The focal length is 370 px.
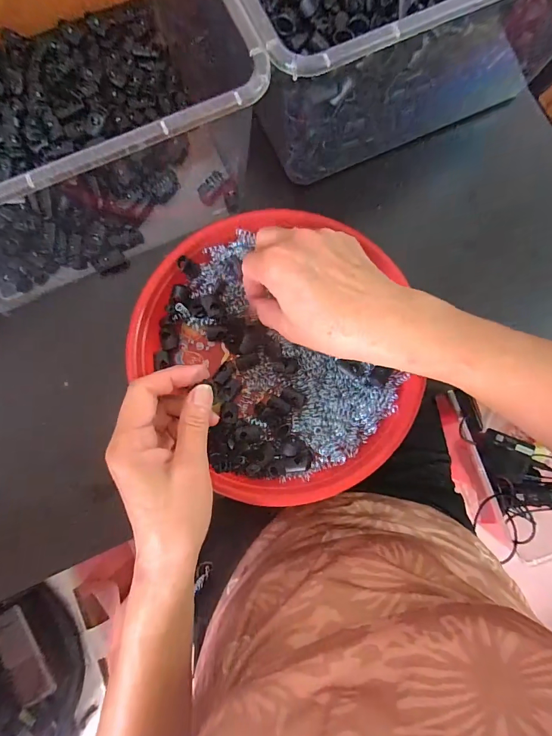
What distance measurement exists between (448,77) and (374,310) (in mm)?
222

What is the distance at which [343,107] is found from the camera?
0.874 feet

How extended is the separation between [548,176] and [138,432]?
1.396 feet

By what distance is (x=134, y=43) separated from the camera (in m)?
0.375

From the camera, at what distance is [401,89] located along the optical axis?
0.280 meters

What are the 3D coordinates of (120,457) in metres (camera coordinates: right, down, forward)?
(-0.096, 0.055, 0.228)

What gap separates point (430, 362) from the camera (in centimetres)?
21.5

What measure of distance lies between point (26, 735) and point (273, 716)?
0.530 meters

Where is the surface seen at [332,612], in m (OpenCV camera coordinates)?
(0.043, 0.189, 0.286)

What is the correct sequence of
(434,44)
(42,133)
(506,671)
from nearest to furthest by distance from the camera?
(506,671) < (434,44) < (42,133)

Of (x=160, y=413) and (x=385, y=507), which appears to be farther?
(x=385, y=507)

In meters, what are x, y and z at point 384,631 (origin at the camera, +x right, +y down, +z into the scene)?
(0.073, 0.176, 0.248)

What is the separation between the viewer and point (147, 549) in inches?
9.08

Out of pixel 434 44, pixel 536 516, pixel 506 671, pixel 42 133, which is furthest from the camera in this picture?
pixel 536 516

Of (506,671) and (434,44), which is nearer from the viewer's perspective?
(506,671)

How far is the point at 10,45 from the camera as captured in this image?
35.8cm

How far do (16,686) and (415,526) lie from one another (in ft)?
1.949

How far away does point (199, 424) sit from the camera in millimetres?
250

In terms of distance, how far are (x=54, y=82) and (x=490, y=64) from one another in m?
0.383

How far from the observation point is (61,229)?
1.087ft

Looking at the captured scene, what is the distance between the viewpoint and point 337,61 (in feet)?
0.685

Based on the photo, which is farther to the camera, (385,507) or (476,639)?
(385,507)

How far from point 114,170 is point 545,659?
0.462 meters
